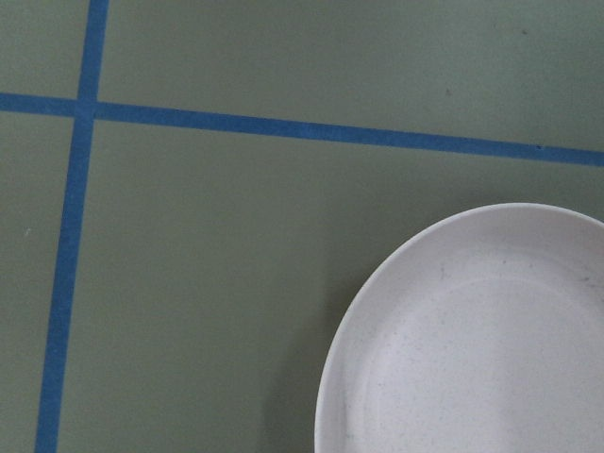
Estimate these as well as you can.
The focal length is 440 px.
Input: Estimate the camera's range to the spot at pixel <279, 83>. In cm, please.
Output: 25.1 cm.
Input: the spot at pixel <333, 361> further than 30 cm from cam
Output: No.
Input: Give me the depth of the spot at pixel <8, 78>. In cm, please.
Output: 23.0 cm.
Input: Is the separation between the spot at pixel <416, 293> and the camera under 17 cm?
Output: No.
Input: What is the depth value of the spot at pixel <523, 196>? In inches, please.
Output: 10.4 in.
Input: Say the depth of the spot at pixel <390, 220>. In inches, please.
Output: 9.9 in.
